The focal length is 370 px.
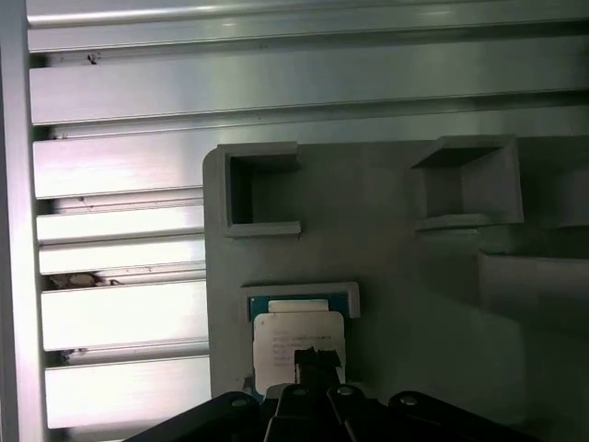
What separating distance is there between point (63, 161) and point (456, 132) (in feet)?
0.697

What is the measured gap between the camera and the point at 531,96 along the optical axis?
0.200 meters

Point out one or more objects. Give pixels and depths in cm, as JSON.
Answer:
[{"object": "grey plastic fixture", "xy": [405, 276], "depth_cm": 18.7}, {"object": "cpu", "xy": [294, 333], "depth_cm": 17.1}]

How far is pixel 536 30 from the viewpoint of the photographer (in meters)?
0.202

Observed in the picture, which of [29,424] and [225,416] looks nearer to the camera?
[225,416]

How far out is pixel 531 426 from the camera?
0.611 ft

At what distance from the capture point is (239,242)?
0.611 ft

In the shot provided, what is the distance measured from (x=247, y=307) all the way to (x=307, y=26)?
6.03 inches

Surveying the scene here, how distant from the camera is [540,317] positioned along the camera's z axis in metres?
0.148

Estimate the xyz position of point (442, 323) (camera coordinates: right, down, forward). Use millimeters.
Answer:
(76, 51, 187)

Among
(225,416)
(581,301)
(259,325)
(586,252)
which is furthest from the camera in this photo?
(586,252)

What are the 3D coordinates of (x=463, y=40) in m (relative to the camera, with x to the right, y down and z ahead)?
(0.094, -0.103, 0.201)

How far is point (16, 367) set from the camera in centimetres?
18.6

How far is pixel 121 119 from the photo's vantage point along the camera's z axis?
19.3cm

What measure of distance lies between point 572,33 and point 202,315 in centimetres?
25.7

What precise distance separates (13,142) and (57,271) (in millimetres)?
73

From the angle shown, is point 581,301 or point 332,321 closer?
point 581,301

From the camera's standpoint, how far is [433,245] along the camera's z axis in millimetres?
188
